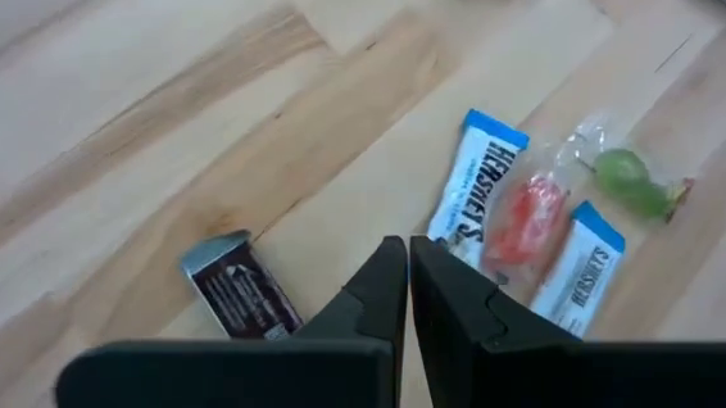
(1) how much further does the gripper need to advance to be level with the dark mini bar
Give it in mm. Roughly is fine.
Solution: 54 millimeters.
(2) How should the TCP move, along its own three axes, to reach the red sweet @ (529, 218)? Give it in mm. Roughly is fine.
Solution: Right by 67 millimeters, then down by 31 millimeters, then forward by 87 millimeters.
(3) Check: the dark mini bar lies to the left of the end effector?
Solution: Yes.
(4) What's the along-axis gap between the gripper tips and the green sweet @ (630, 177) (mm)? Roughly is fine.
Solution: 113 millimeters.
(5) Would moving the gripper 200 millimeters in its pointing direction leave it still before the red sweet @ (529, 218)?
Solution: No.
